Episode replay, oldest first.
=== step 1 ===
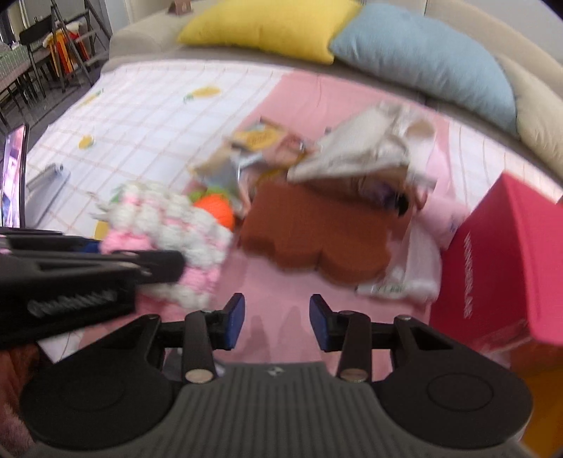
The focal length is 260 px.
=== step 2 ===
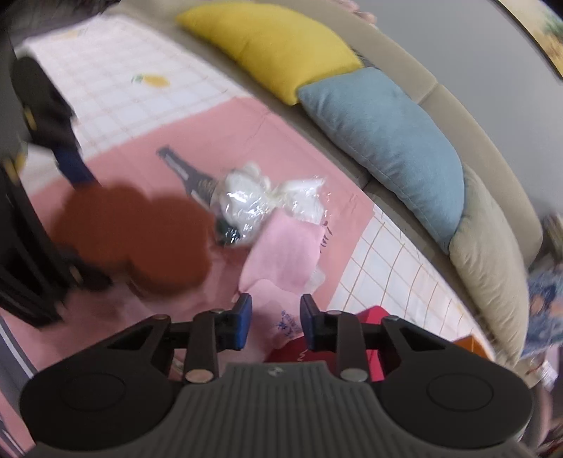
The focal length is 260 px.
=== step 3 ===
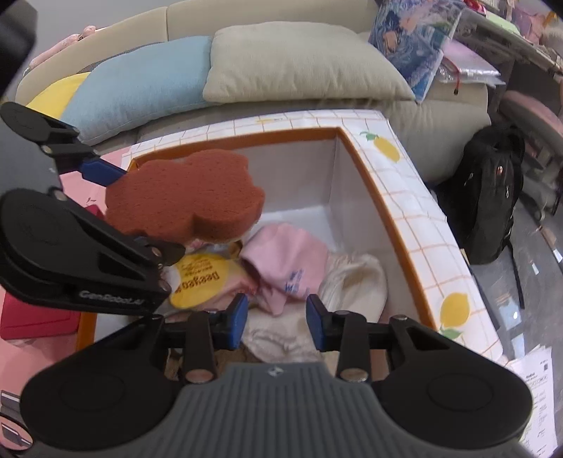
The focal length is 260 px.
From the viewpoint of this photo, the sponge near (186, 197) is 17 cm away.
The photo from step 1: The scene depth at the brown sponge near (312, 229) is 20 cm.
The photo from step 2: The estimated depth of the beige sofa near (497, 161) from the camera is 82 cm.
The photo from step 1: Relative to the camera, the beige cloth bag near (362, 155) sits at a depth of 18 cm.
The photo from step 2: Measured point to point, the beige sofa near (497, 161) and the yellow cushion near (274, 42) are 104 cm apart.
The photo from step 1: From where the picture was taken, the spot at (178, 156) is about 30 cm away.
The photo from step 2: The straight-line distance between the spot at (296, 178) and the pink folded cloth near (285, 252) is 19 cm.
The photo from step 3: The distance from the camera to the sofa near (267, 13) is 80 cm.
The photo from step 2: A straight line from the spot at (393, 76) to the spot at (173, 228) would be 109 cm long.
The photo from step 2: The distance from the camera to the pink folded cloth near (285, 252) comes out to 19 cm.
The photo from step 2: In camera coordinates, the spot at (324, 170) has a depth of 40 cm.
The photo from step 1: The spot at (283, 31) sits 41 cm from the camera.
